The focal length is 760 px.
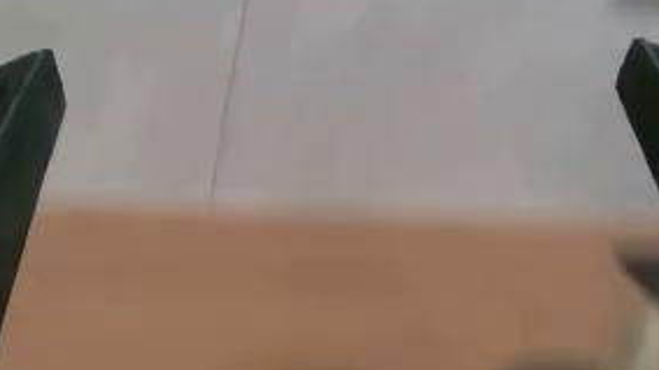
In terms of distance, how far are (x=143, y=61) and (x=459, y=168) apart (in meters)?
0.45

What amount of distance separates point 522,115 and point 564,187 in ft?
0.48

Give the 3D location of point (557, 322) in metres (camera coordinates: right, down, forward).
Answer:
(0.265, 0.159, 0.914)

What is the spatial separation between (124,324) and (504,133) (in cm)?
55.4

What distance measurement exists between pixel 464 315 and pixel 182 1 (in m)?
0.47

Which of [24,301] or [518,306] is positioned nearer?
[24,301]

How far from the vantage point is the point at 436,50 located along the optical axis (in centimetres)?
89.3

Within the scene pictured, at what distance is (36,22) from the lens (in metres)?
0.74

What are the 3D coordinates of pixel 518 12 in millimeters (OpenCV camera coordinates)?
(223, -206, 890)

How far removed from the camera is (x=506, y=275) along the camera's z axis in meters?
0.96

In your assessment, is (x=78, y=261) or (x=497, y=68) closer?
(x=78, y=261)

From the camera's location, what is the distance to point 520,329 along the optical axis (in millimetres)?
881

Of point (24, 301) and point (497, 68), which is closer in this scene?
point (24, 301)

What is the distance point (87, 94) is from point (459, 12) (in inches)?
17.02

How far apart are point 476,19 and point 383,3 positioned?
0.12 m

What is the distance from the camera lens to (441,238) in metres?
0.97

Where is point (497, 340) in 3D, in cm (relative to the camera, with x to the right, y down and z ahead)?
(18.1, 16.9, 85.3)

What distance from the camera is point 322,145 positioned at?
3.011ft

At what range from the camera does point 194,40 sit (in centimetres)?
80.0

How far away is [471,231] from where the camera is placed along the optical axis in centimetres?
100.4

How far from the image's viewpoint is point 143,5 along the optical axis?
75.7 centimetres
